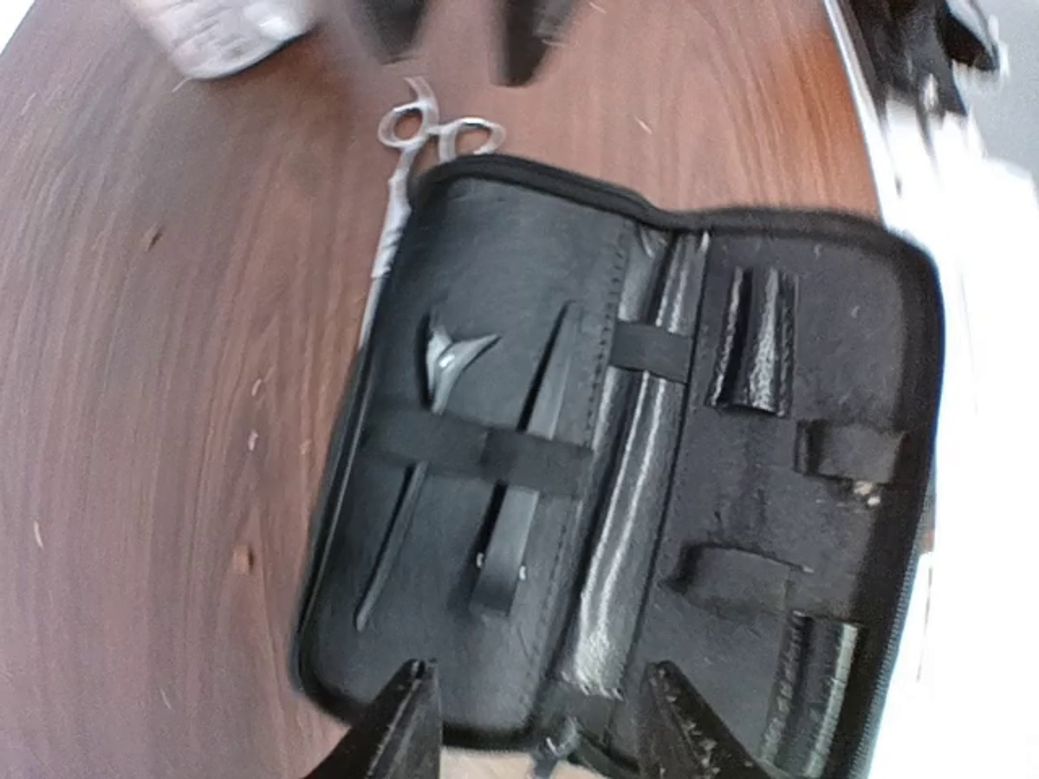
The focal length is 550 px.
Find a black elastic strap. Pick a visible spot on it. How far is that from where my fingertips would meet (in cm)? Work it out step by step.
Where the fingertips would meet: at (539, 688), depth ≈ 9.3 cm
Black elastic strap: at (643, 348), depth ≈ 19.5 cm
Ahead = object depth - fingertip depth = 19.5 - 9.3 = 10.2 cm
Right of the fingertips ≈ 3.9 cm
Down from the fingertips ≈ -7.4 cm
Straight-line distance = √(ahead² + right² + down²) = √(10.2² + 3.9² + (-7.4)²) = 13.2 cm
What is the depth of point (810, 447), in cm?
16.8
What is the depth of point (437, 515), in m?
0.177
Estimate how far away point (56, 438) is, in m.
0.206
